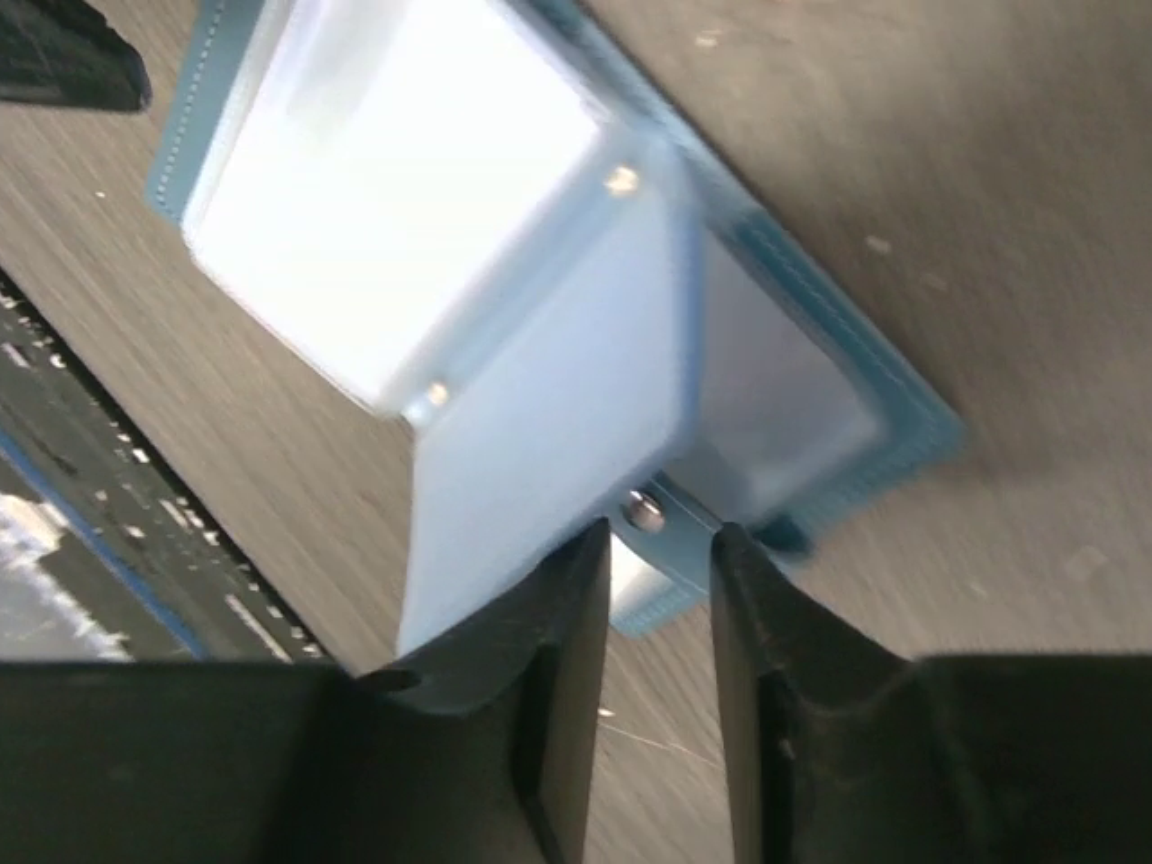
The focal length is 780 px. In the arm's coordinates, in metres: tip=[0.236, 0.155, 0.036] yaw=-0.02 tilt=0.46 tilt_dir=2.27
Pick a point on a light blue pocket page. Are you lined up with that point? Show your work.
Light blue pocket page: at (821, 423)
Spot straight below the gripper: (675, 500)
Offset right in the image ≈ 0.027 m
Offset up in the image ≈ 0.018 m
Image right, in the arm's axes = (cos(yaw), sin(yaw)) = (cos(-0.02), sin(-0.02)) = (1.000, -0.020)
Image up, in the arm's axes = (-sin(yaw), cos(yaw)) = (0.020, 1.000)
Move = offset right * image right + offset up * image up = 0.027 * (1.000, -0.020) + 0.018 * (0.020, 1.000) = (0.027, 0.017) m
New position = tip + move = (0.236, 0.155) + (0.027, 0.017) = (0.263, 0.172) m
Length of the move = sqrt(0.027^2 + 0.017^2) = 0.032 m
Lined up (within 0.02 m)? 0.032 >= 0.02, so no
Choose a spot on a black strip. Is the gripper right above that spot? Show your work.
Black strip: at (4, 355)
Spot straight below the gripper: (675, 500)
Offset right in the image ≈ -0.230 m
Offset up in the image ≈ -0.009 m (as if seen from straight overhead; perspective puts the point's pixel above the landing spot)
Image right, in the arm's axes = (cos(yaw), sin(yaw)) = (cos(-0.02), sin(-0.02)) = (1.000, -0.020)
Image up, in the arm's axes = (-sin(yaw), cos(yaw)) = (0.020, 1.000)
Move = offset right * image right + offset up * image up = -0.230 * (1.000, -0.020) + (-0.009) * (0.020, 1.000) = (-0.230, -0.004) m
New position = tip + move = (0.236, 0.155) + (-0.230, -0.004) = (0.006, 0.151) m
Length of the move = sqrt((-0.230)^2 + (-0.004)^2) = 0.230 m
Lined up (within 0.02 m)? 0.230 >= 0.02, so no
